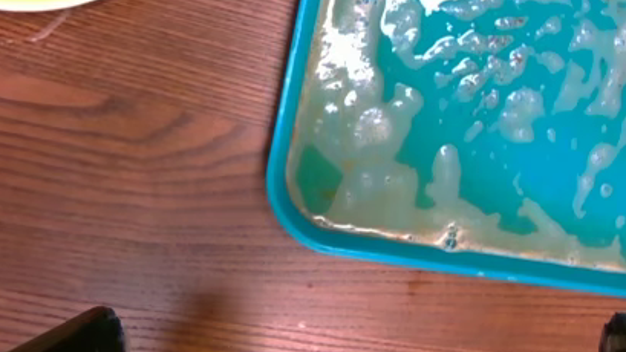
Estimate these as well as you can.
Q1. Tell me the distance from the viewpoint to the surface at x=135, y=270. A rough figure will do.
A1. 300mm

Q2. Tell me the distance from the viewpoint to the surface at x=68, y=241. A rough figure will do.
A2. 292mm

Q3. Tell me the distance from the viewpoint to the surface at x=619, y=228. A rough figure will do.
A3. 336mm

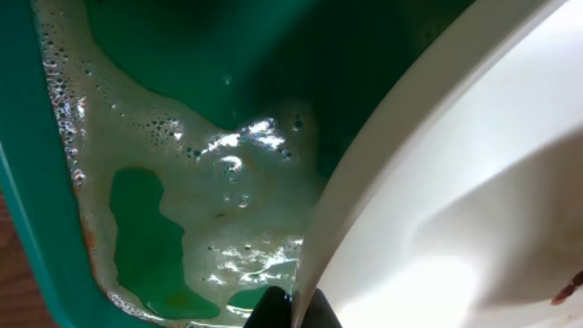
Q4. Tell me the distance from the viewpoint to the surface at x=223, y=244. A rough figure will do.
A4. 142mm

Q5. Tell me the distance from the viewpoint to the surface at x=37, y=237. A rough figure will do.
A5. 116mm

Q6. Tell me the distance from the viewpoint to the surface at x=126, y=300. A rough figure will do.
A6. 154mm

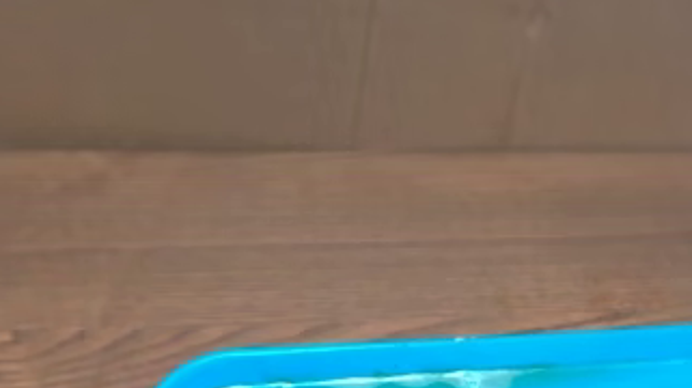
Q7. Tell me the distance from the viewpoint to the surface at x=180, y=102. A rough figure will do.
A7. 581mm

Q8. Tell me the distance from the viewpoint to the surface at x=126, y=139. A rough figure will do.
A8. 587mm

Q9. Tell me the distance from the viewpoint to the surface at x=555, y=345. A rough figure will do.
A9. 387mm

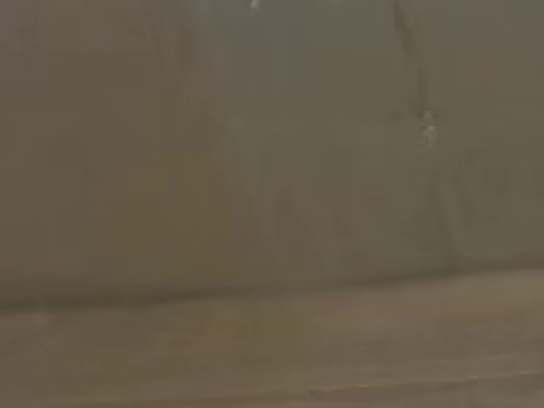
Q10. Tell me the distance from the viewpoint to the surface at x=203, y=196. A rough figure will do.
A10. 710mm

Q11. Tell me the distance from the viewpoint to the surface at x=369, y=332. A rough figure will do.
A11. 595mm

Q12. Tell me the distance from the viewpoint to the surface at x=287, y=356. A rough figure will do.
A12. 599mm

